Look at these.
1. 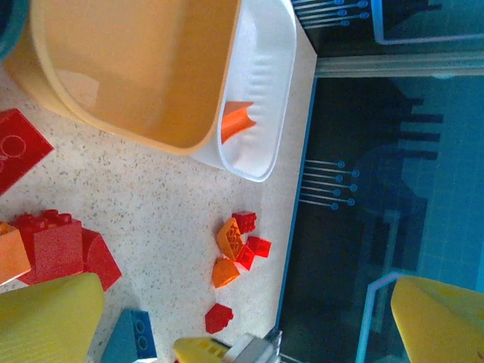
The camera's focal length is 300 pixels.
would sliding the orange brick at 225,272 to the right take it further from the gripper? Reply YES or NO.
NO
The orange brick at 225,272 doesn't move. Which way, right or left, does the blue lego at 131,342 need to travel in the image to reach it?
Right
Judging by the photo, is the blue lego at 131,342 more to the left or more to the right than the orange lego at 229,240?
Left
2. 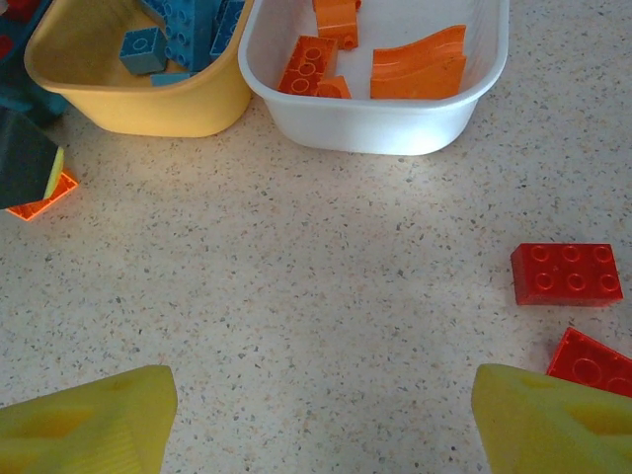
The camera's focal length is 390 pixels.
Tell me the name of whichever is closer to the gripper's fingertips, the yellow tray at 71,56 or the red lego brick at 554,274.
The red lego brick
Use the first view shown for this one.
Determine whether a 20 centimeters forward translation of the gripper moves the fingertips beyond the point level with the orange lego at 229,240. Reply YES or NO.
NO
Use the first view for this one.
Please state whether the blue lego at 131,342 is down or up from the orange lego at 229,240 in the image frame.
Down
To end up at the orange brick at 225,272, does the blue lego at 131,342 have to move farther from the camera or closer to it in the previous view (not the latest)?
Farther
